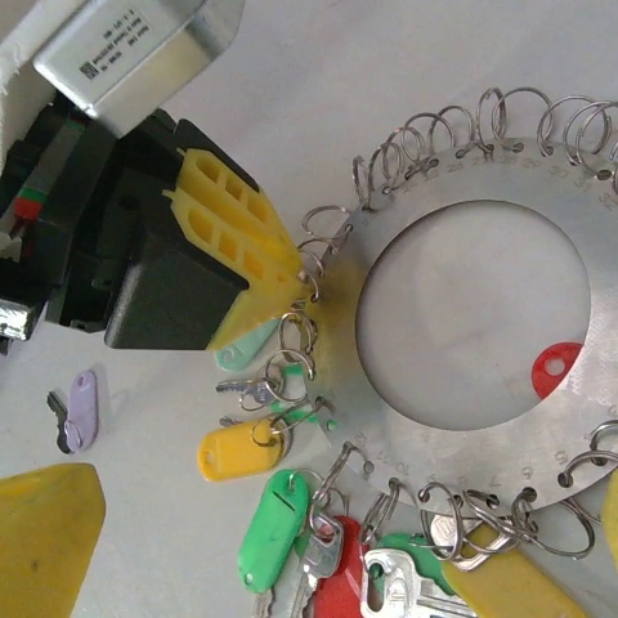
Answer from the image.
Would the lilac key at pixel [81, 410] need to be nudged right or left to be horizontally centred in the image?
Right.
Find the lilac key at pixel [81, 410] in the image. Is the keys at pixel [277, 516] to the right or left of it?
Right.
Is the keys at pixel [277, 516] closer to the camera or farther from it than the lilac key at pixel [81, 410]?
Closer.
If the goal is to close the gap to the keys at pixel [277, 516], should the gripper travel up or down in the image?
Down.
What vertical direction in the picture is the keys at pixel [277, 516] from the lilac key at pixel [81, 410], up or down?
Down.
